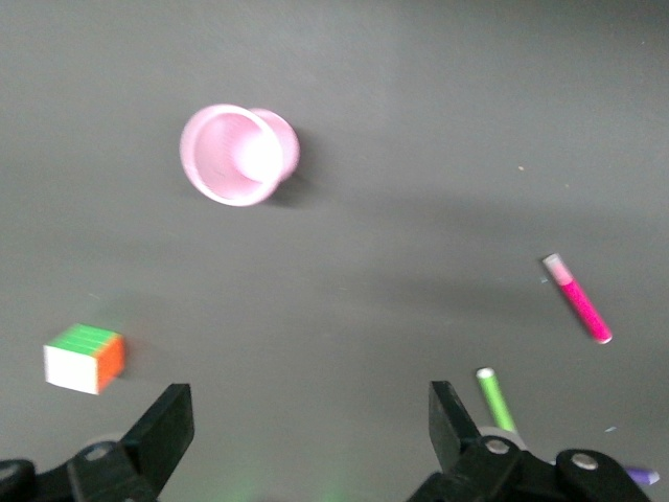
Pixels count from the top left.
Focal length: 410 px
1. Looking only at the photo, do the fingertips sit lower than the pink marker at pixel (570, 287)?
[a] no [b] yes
[b] yes
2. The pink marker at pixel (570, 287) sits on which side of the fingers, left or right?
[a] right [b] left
[a] right
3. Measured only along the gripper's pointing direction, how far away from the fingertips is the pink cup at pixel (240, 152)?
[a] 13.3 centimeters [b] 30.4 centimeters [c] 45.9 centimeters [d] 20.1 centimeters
[b] 30.4 centimeters
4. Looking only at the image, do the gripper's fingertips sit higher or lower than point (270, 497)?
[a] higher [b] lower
[a] higher
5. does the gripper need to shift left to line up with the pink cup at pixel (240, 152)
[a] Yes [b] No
[a] Yes
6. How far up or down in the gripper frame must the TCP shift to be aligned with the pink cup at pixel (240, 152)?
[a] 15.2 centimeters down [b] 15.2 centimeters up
[b] 15.2 centimeters up
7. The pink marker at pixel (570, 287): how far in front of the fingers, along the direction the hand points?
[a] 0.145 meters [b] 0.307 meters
[b] 0.307 meters
